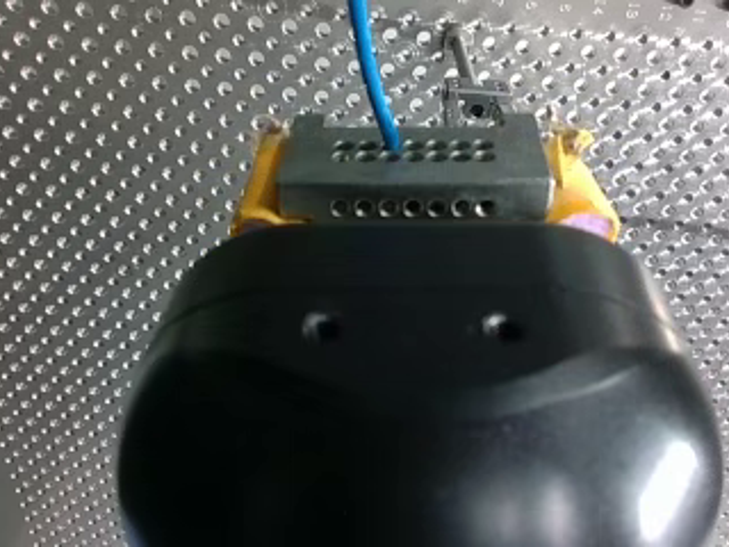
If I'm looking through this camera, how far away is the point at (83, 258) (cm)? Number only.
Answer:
50.6
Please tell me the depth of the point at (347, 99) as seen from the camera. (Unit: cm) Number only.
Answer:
43.2
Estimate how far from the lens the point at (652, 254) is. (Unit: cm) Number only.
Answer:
48.0
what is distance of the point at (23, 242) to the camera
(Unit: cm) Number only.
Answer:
49.9
